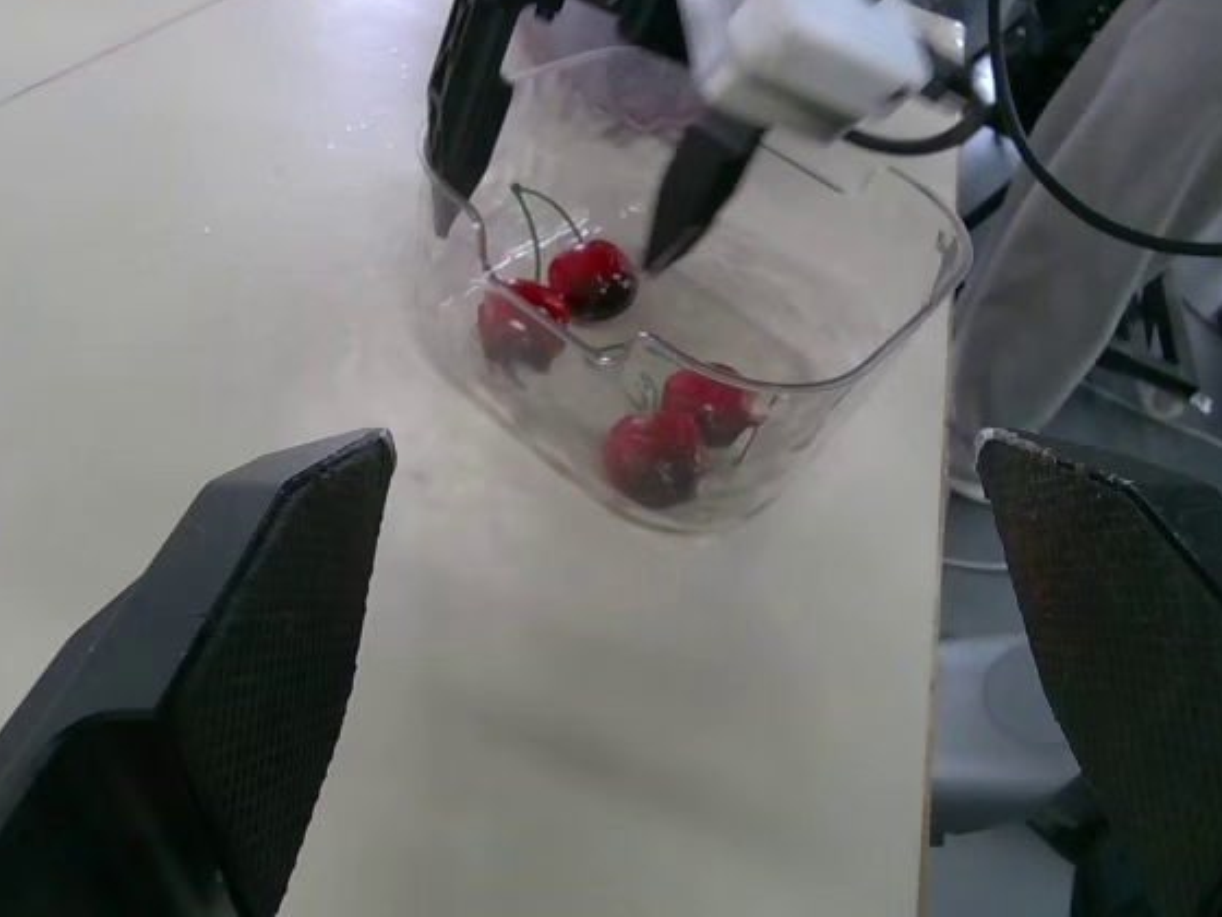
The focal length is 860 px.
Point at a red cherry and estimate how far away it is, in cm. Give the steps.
Location: (653, 453)
Opposite edges: (603, 460), (703, 460)
Apparent span = 703 - 603 = 100 px
Physical span ~ 3.1 cm
Distance = focal length * physical span / apparent span = 860 * 3.1 / 100 = 26.7 cm
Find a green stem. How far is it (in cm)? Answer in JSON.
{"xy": [516, 186], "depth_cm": 36.1}
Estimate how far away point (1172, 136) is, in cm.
91.8
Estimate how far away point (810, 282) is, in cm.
37.2
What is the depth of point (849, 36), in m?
0.164
